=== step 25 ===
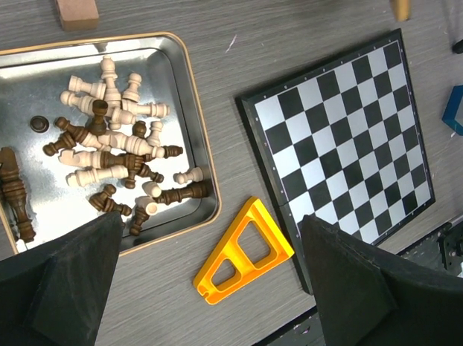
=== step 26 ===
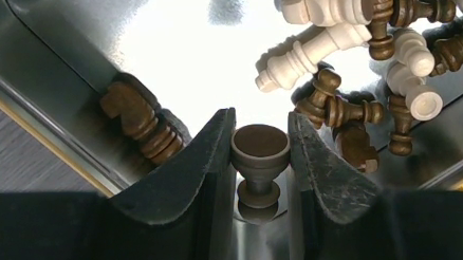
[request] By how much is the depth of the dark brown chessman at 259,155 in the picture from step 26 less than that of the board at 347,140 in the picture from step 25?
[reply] 32 cm
